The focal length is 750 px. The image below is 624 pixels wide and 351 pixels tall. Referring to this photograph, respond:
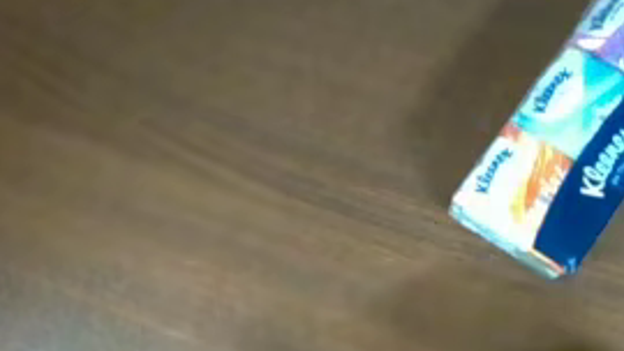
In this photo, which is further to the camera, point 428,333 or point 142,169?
point 142,169

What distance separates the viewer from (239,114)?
19.39 inches

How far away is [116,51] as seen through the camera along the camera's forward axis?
1.693 ft

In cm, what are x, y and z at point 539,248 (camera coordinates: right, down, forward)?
(11.8, 3.8, 39.1)

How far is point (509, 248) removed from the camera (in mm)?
414

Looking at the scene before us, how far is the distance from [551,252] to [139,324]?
25.1 cm

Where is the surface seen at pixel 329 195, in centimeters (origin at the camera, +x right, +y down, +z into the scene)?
(1.1, 1.3, 47.1)

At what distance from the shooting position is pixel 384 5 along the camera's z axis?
1.632ft

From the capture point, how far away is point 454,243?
1.490 feet

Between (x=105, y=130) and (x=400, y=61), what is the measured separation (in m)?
0.200

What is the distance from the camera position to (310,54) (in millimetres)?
496

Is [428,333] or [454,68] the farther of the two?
[454,68]

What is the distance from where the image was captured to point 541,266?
40.6cm

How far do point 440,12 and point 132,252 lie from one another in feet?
0.821

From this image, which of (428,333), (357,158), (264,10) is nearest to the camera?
(428,333)

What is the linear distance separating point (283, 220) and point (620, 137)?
0.199 meters

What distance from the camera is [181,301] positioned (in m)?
0.467

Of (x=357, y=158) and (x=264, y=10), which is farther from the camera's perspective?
(x=264, y=10)

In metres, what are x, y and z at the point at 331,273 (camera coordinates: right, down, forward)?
(0.012, 0.061, 0.459)

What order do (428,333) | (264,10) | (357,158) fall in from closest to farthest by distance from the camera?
(428,333) < (357,158) < (264,10)

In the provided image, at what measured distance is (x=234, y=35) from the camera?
50.7 centimetres

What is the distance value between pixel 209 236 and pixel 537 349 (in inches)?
8.27

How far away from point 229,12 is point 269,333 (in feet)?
0.705
